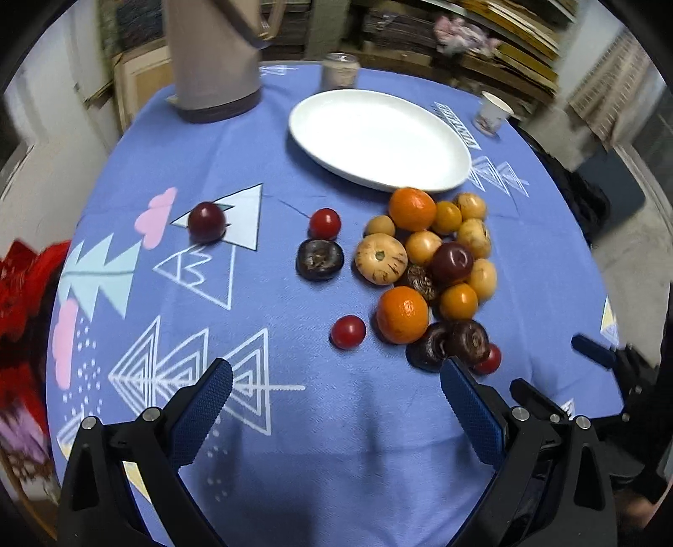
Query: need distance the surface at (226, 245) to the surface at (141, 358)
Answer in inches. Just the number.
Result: 5.5
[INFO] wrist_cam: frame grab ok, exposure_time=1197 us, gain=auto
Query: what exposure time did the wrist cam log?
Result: 1197 us
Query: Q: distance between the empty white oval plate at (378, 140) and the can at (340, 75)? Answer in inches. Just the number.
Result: 5.8
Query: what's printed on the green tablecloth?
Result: The tablecloth is actually blue, with triangles, tree-like shapes and pink cloud-like shapes on it.
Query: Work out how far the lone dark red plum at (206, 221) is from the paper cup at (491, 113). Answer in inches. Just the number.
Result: 21.9
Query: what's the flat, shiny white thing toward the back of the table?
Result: an empty plate
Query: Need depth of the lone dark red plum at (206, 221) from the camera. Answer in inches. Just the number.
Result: 8.5
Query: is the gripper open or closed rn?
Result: open
